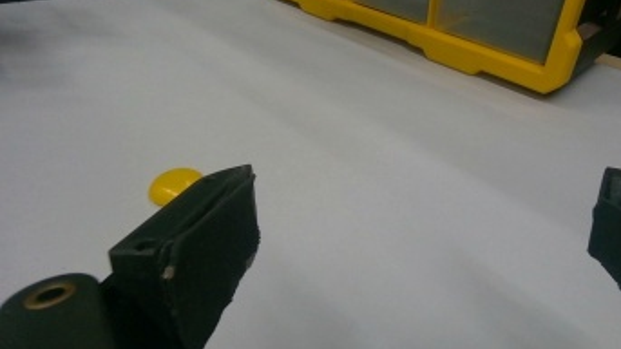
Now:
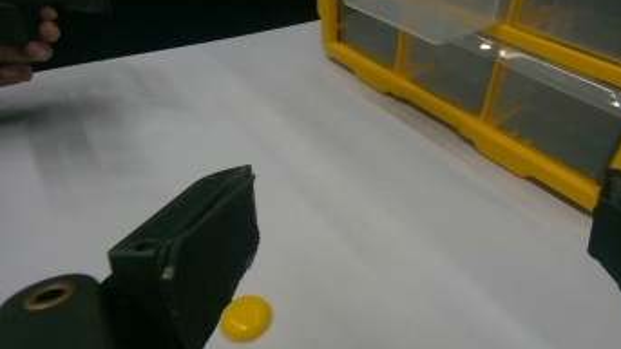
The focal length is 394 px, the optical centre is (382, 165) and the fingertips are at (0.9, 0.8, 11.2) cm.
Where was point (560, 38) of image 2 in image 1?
out of view
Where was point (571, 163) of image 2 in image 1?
[517, 48]
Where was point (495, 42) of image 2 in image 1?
out of view
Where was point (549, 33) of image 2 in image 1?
out of view
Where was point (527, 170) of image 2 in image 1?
[477, 66]
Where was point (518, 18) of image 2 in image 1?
out of view
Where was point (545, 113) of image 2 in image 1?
out of view
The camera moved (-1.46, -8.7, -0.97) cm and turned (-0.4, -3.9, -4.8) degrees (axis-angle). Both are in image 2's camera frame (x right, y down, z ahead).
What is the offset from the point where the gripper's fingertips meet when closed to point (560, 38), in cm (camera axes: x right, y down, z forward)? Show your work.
In image 1: out of view, so can't triangulate
Estimated depth ≈ 29.5 cm
Right of the camera = (x − centre x) × depth ÷ focal length = (560 − 382) × 29.5 ÷ 394 = 13.3 cm
Down from the camera = (y − centre y) × depth ÷ focal length = (38 − 165) × 29.5 ÷ 394 = -9.5 cm
Offset = (right, down, depth) − fingertips = (13.3, -9.5, 29.5) − (0.9, 0.8, 11.2) = (12.4, -10.3, 18.3) cm
Between the fingers? no
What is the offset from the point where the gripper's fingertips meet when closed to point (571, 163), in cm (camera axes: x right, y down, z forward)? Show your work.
In image 1: (517, 48)
Lens distortion: small
With the camera's turn undone = (517, 48) rotated by (0.4, 3.9, 4.8) degrees = (558, 55)
Disparity in y = 55 − 163 = -108 px
Pixels from centre = 55 − 165 = -110 px
Depth = (focal length × move down − pixels from centre × move ahead) ÷ disparity = (394 × (-8.7) − (-110) × (-0.97)) ÷ (-108) = (-3427.8 − 106.7) ÷ (-108) = -3534.5 ÷ (-108) = 32.7 cm
Right of the camera = (x − centre x) × depth ÷ focal length = (571 − 382) × 32.7 ÷ 394 = 15.7 cm
Down from the camera = (y − centre y) × depth ÷ focal length = (163 − 165) × 32.7 ÷ 394 = -0.2 cm
Offset = (right, down, depth) − fingertips = (15.7, -0.2, 32.7) − (0.9, 0.8, 11.2) = (14.8, -1.0, 21.5) cm
Between the fingers? no
